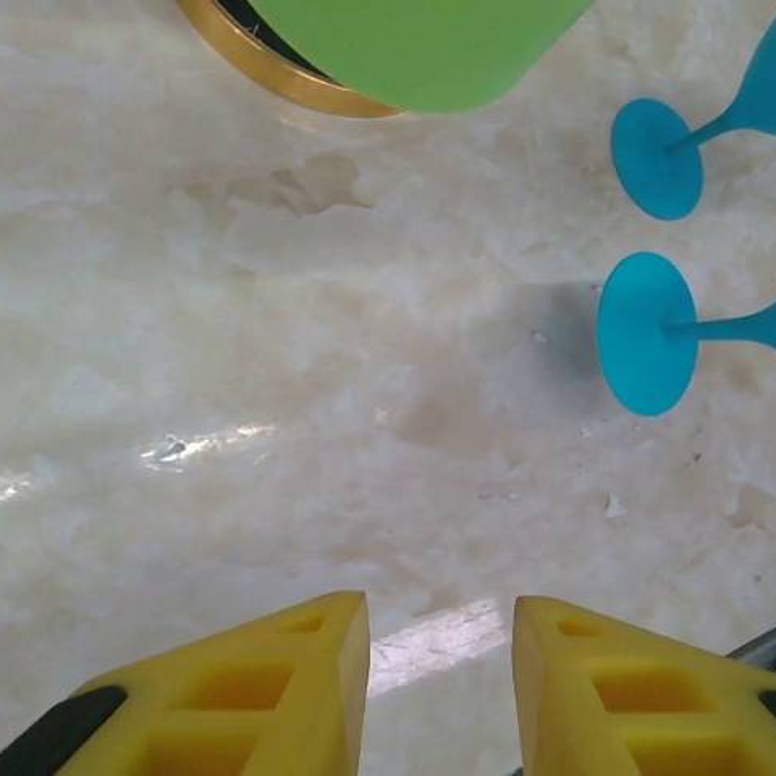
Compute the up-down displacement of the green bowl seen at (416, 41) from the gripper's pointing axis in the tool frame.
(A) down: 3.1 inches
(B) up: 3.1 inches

B

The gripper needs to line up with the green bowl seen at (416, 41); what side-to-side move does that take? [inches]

Left: 0.2 inches.

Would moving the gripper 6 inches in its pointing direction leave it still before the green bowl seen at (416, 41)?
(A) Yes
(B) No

B

